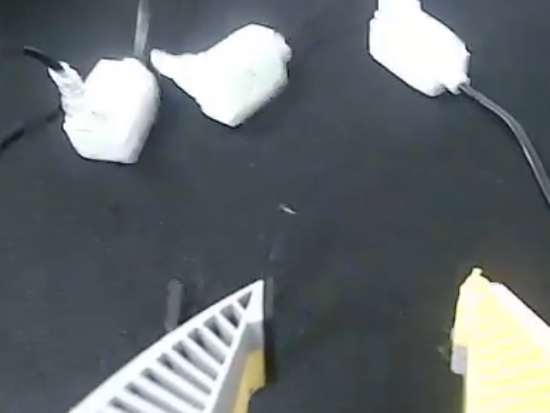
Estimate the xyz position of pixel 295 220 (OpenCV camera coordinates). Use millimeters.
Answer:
(9, 6, 295)

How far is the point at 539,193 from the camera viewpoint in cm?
29.4

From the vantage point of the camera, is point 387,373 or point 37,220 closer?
point 387,373

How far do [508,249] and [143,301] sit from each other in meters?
0.158

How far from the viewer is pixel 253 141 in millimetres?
327

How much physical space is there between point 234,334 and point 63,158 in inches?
9.73

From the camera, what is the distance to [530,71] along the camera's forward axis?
0.344m

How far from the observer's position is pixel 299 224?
294mm

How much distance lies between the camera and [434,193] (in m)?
0.298

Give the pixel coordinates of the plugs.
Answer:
[109, 109]

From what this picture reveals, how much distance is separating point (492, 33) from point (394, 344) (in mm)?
205

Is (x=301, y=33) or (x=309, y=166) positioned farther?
(x=301, y=33)

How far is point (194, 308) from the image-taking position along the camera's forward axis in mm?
272

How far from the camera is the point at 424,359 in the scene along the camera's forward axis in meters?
0.250

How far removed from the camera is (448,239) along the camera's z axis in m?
0.283

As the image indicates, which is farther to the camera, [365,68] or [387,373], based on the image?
[365,68]

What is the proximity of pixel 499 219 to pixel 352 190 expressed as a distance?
6.8 centimetres

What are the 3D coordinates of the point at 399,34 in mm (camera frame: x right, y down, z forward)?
(66, -91, 336)
